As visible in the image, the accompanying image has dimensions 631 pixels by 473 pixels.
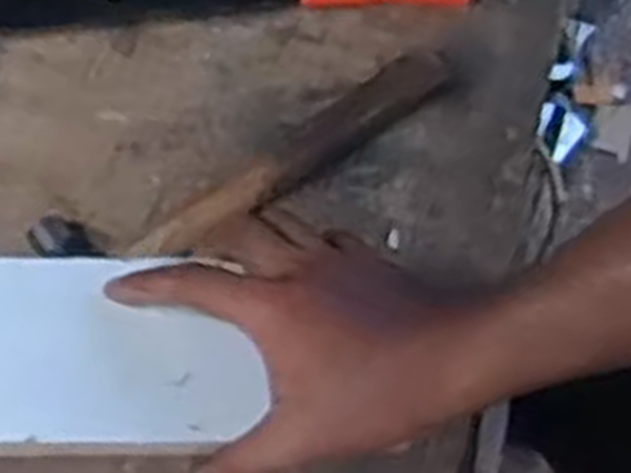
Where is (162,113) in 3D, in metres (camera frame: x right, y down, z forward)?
(-0.090, -0.072, 0.757)

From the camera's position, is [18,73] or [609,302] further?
[18,73]

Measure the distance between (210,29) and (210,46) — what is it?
1.0 cm

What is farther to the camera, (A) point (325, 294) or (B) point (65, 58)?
(B) point (65, 58)

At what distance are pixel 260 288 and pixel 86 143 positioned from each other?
219mm

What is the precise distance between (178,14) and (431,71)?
0.501 feet

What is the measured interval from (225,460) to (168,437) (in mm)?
27

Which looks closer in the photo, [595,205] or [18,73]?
[18,73]

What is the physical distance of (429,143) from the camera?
0.76 metres

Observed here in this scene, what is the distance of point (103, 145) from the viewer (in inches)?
29.63

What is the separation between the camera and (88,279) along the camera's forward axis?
0.61 meters

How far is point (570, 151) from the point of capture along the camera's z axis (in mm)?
1605

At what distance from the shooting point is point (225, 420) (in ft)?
1.90

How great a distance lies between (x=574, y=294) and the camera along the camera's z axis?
1.756 feet

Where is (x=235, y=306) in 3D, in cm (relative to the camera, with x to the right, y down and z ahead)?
(-3.6, 3.1, 57.8)

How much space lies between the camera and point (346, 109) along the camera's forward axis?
75.0cm

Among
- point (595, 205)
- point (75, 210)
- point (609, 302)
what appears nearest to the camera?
point (609, 302)

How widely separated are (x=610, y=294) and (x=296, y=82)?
29.2 centimetres

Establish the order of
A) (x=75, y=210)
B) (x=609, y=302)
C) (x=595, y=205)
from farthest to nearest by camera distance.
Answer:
(x=595, y=205) > (x=75, y=210) > (x=609, y=302)

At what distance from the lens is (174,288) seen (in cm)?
58.6

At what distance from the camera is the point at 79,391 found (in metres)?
0.58

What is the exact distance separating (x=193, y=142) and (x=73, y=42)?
9.5cm

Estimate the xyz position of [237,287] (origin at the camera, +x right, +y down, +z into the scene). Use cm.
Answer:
(-3.5, 2.3, 58.1)
